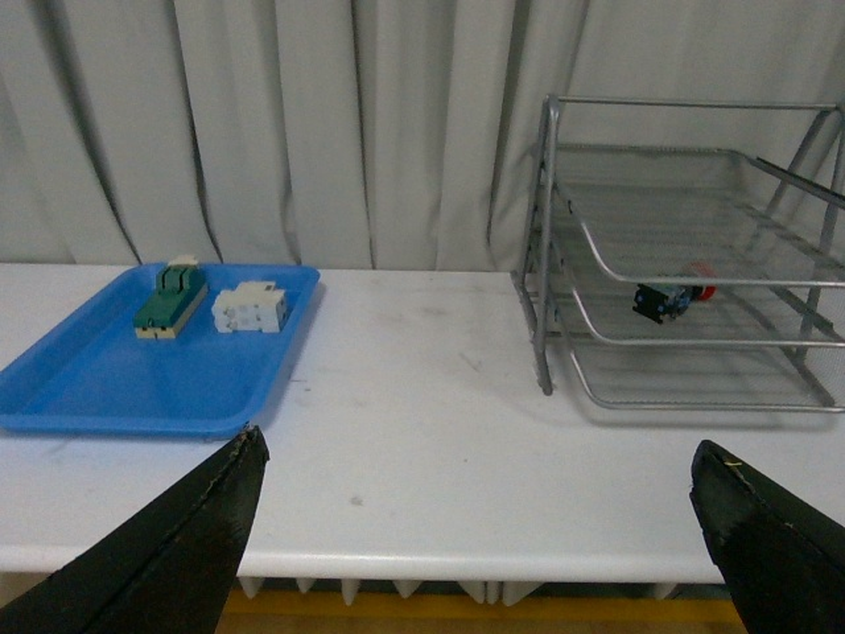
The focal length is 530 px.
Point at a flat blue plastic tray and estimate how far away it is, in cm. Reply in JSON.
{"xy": [78, 383], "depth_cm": 54.1}
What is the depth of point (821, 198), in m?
0.527
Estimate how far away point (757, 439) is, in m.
0.487
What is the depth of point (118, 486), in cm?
42.8
